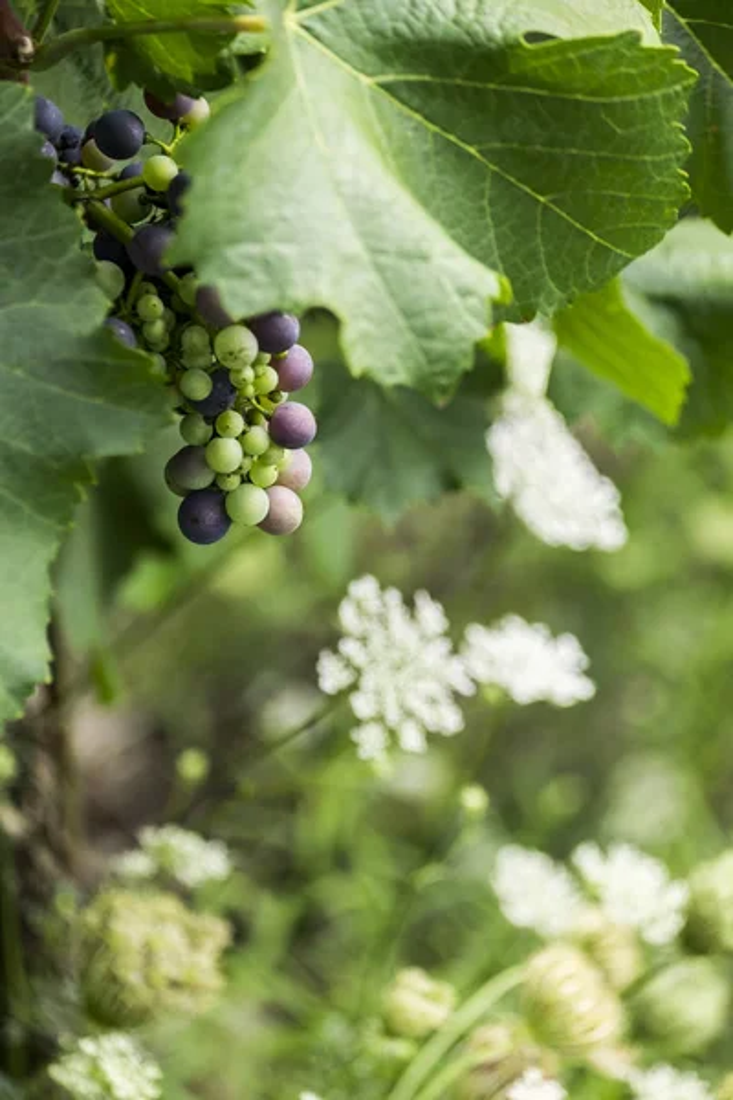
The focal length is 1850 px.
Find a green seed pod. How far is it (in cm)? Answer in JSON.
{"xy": [147, 957], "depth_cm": 59.5}
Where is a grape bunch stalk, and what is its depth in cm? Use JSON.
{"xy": [189, 327], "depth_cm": 44.2}
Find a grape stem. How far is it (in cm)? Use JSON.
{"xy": [143, 28], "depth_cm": 43.2}
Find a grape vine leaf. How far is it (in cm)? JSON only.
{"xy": [625, 351], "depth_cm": 58.1}
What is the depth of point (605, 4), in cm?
46.2
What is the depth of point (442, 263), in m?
0.44
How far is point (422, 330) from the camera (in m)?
0.43
